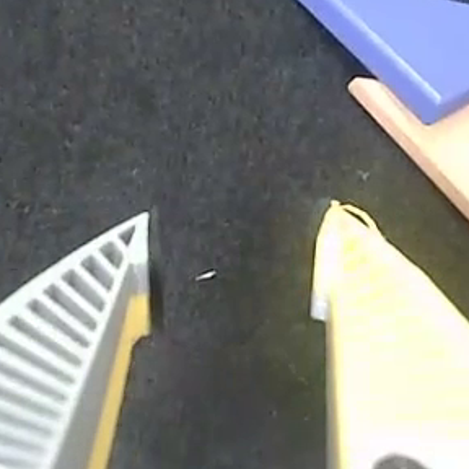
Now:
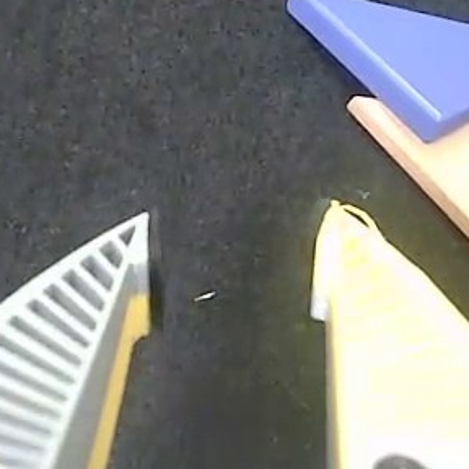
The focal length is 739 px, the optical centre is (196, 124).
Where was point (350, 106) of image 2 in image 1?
[351, 87]
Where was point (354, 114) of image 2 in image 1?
[354, 95]
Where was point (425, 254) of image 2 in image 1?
[424, 234]
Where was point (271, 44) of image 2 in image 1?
[272, 23]
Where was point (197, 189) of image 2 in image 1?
[198, 169]
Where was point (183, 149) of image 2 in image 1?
[184, 128]
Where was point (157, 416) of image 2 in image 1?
[158, 391]
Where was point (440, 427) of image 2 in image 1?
on the gripper
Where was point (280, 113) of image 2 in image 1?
[281, 92]
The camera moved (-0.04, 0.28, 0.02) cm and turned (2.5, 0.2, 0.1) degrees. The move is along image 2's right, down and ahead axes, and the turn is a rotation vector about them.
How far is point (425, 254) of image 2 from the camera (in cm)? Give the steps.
In image 1: (424, 234)
Lens distortion: small
Corrected for the turn = (424, 234) rotated by (-2.5, -0.2, -0.1) degrees = (423, 267)
Parallax in y = 267 - 254 = 13 px
Pixels from centre = 267 - 124 = 143 px
Depth = (focal length × move down - pixels from centre × move ahead) / parallax = (739 × 0.28 - 143 × 0.02) / 13 = (206.92 - 2.86) / 13 = 204.06 / 13 = 15.7 cm
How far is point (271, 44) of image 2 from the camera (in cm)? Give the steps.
In image 1: (272, 23)
Lens distortion: small
Corrected for the turn = (272, 23) rotated by (-2.5, -0.2, -0.1) degrees = (269, 56)
Parallax in y = 56 - 44 = 12 px
Pixels from centre = 56 - 124 = -68 px
Depth = (focal length × move down - pixels from centre × move ahead) / parallax = (739 × 0.28 - (-68) × 0.02) / 12 = (206.92 - (-1.36)) / 12 = 208.28 / 12 = 17.4 cm
